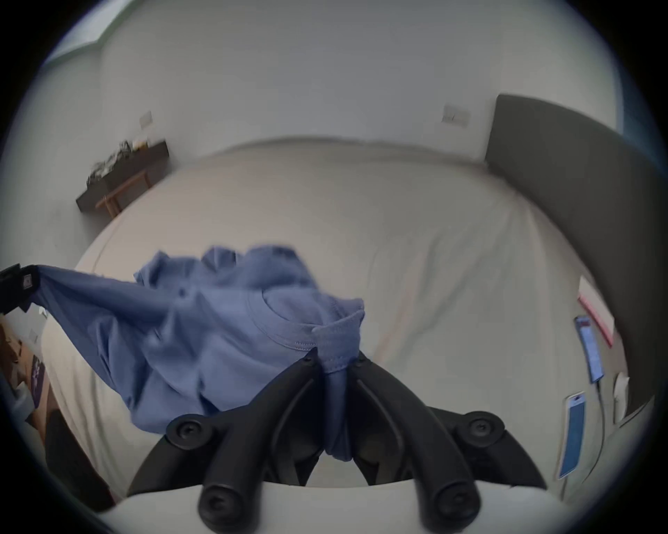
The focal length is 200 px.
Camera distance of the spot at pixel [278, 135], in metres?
1.005 m
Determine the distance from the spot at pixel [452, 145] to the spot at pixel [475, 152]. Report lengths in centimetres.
18.3 cm
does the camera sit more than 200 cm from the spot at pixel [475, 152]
nope
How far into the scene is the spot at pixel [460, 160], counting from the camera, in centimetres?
85.1 cm
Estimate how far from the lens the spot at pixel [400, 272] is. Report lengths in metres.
0.298 m
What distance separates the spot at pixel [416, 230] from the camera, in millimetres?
371 mm
